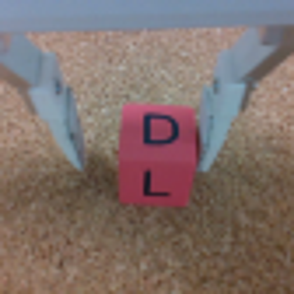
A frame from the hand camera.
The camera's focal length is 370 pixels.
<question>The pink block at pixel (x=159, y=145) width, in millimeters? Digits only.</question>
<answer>32</answer>
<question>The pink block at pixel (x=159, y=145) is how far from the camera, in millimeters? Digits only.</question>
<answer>159</answer>
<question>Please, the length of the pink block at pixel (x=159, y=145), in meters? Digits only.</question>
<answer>0.046</answer>
